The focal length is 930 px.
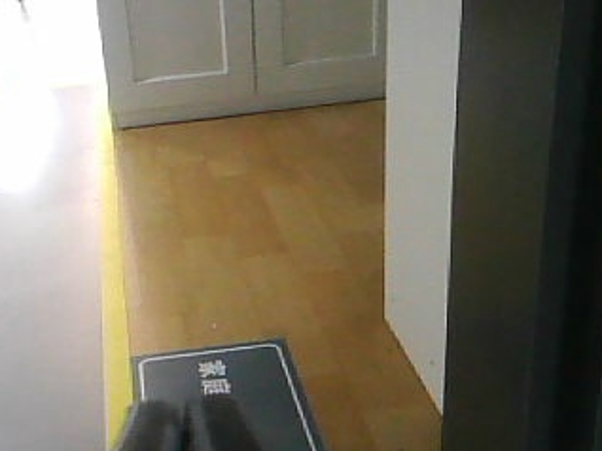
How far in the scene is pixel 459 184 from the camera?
4.015ft

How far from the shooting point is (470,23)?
1.119 m

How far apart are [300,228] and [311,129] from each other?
0.608m

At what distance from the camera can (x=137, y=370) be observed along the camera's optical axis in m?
1.704

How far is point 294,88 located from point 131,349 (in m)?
1.330

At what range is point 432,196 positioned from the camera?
59.05 inches

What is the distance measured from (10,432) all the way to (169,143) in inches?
49.73

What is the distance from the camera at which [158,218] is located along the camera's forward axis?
7.363 feet

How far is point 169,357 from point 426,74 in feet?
2.342

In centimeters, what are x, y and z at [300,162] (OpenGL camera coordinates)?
(-0.4, 17.2, -255.0)

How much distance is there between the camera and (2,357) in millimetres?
1735

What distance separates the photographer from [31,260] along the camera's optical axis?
6.738ft

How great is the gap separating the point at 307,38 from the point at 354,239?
0.874 meters

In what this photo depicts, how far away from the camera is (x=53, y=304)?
6.240 feet

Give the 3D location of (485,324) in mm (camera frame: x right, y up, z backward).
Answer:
(224, -123, -1191)

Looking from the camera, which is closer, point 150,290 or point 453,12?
point 453,12

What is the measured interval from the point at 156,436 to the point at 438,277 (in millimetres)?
1435

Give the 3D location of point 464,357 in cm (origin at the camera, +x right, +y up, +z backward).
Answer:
(21.3, -17.5, -127.5)

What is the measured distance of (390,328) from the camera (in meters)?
1.834
